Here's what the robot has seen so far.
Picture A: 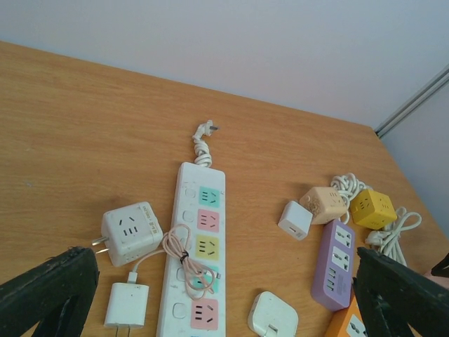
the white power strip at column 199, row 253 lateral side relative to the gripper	left
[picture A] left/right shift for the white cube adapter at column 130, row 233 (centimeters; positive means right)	-11
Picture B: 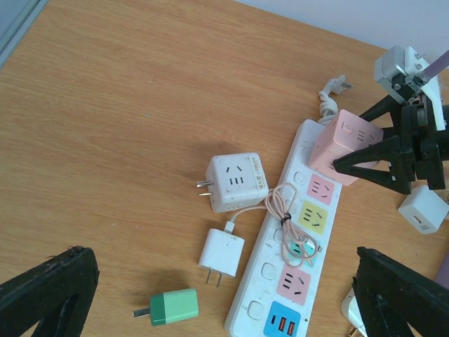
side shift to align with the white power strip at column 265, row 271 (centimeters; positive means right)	4
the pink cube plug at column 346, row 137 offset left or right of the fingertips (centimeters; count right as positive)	14
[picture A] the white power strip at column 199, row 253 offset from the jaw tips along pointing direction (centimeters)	21
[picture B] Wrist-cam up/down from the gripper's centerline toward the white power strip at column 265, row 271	down
